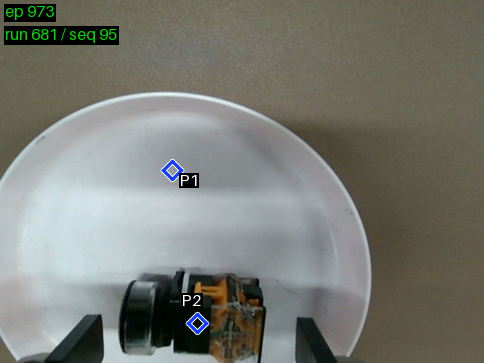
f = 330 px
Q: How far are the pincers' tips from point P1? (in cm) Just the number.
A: 8
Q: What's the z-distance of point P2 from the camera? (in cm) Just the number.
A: 15
